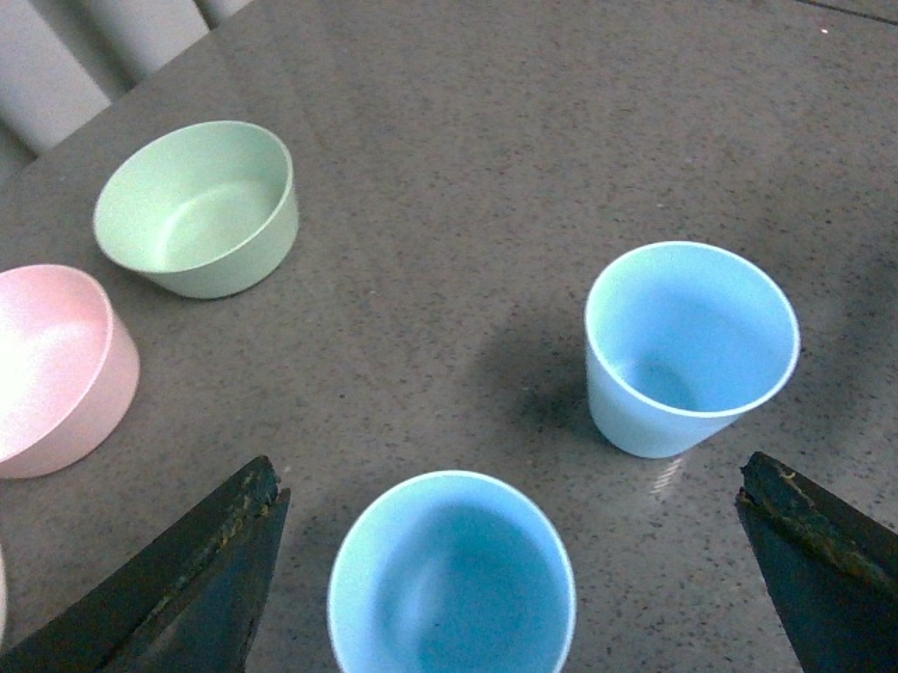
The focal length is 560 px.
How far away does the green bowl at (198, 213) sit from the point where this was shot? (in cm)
About 36.5 cm from the camera.
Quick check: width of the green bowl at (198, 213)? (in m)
It measures about 0.114 m.
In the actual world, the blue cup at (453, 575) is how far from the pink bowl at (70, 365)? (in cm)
They're about 25.1 cm apart.
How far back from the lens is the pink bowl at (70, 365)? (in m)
Maybe 0.321 m.
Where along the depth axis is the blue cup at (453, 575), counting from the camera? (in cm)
That's 24.0 cm.
